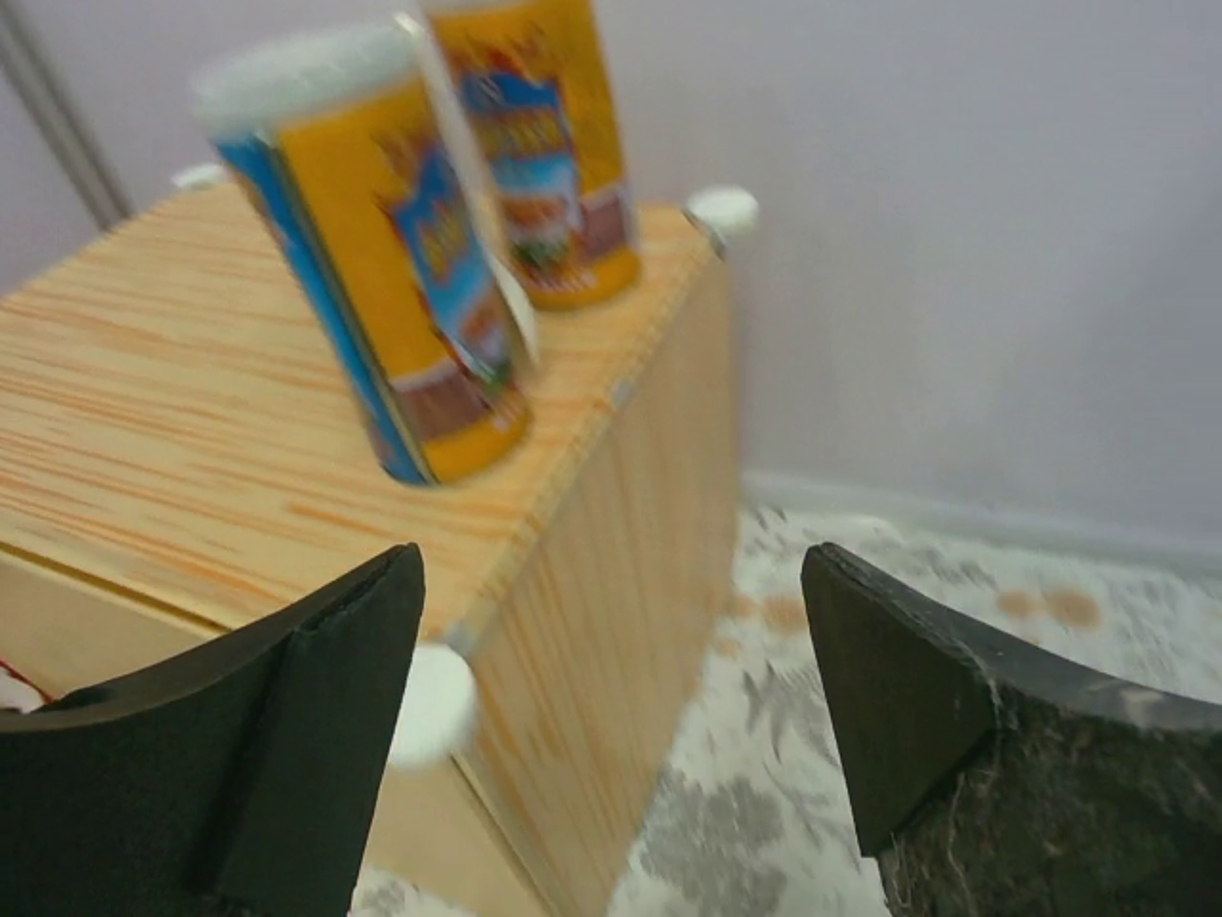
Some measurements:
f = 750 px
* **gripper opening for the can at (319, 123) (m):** 0.060
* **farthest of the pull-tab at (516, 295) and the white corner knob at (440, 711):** pull-tab
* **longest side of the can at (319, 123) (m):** 0.150
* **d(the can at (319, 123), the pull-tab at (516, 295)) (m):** 0.109
